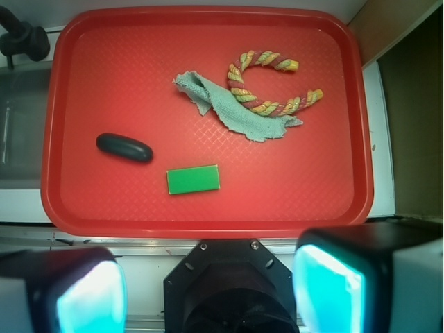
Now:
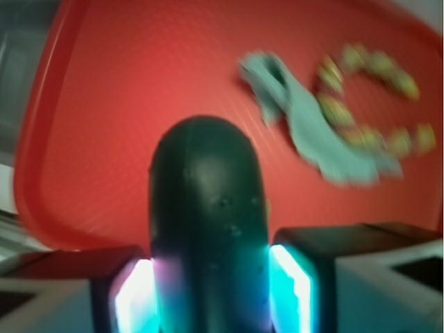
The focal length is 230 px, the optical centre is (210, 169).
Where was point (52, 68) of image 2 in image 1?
[54, 114]
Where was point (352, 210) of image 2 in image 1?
[276, 155]
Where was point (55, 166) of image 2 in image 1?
[69, 179]
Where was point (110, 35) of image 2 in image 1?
[89, 84]
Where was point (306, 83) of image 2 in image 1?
[222, 83]
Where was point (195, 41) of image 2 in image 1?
[145, 75]
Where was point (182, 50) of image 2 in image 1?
[137, 83]
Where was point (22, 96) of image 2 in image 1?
[35, 139]
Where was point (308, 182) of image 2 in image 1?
[240, 144]
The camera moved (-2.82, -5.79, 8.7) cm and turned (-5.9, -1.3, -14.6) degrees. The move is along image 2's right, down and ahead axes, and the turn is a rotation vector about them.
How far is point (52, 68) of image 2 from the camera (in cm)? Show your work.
In image 1: (54, 114)
Lens distortion: too large to triangulate
Depth by eye ≈ 18.6 cm
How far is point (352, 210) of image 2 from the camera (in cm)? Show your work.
In image 1: (276, 155)
Lens distortion: too large to triangulate
Depth by eye ≈ 18.8 cm
